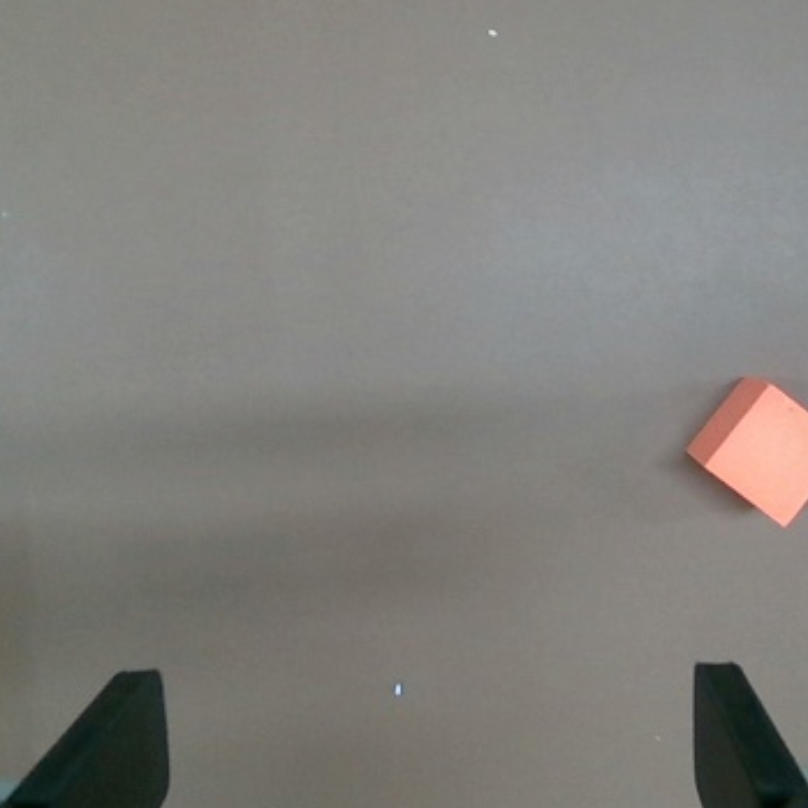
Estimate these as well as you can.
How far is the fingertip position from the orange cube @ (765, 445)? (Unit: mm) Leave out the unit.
389
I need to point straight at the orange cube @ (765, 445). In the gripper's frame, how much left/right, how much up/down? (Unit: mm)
right 172, down 33
